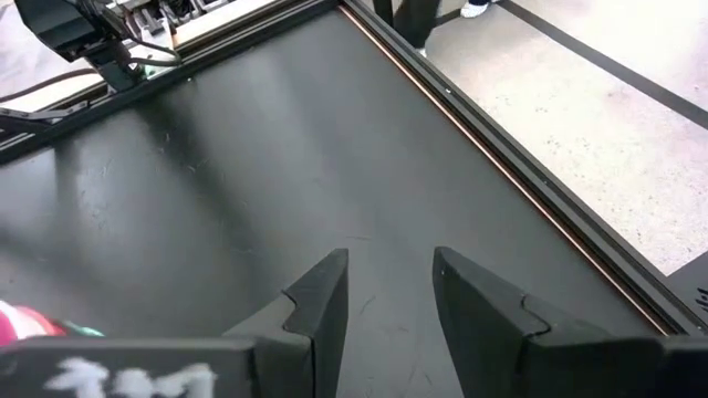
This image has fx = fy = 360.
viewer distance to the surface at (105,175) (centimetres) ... 47
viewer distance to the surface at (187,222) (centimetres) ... 39
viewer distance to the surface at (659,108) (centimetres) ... 127
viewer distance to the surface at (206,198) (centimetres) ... 40
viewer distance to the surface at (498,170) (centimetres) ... 34
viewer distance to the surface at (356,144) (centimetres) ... 40
